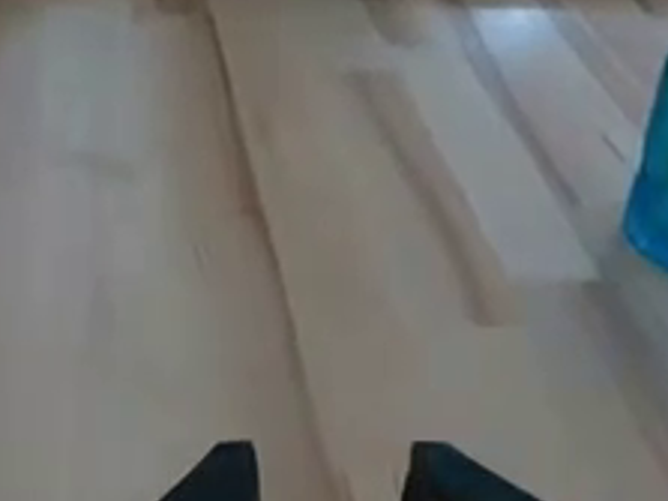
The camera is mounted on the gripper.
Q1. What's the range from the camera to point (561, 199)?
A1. Approx. 449 mm

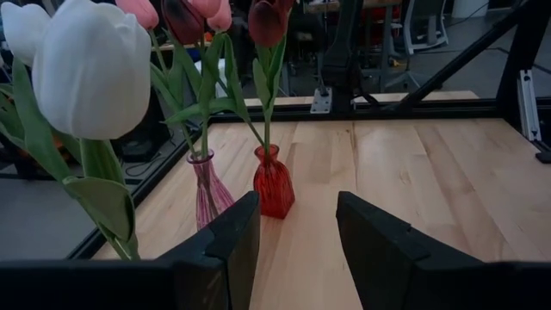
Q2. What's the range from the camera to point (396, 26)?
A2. Approx. 2576 mm

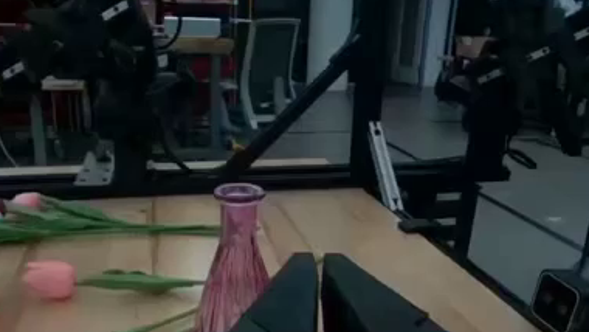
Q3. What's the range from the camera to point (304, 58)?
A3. Approx. 4713 mm

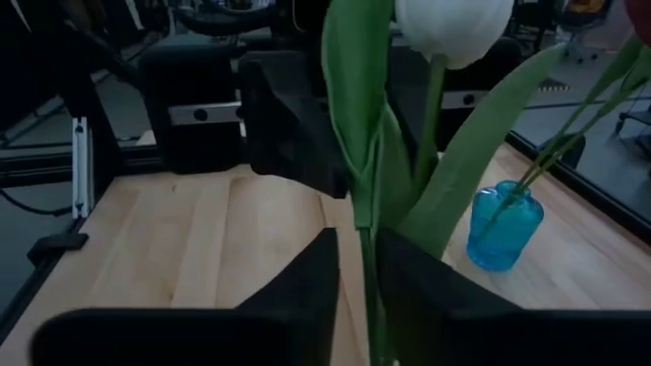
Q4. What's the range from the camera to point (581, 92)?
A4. Approx. 3182 mm

